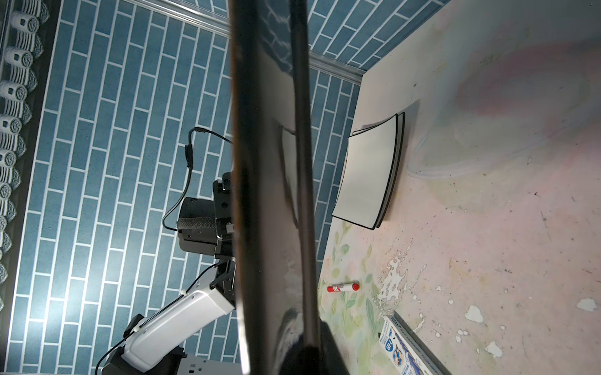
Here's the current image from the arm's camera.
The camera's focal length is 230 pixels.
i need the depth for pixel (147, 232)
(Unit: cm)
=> 66.7 cm.
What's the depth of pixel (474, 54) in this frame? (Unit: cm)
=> 36.2 cm.
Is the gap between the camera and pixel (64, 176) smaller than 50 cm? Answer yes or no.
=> No.
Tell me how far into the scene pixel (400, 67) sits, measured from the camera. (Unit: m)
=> 0.545 m.
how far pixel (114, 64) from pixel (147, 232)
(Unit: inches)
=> 17.3 in.
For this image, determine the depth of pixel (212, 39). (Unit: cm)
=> 69.6 cm.
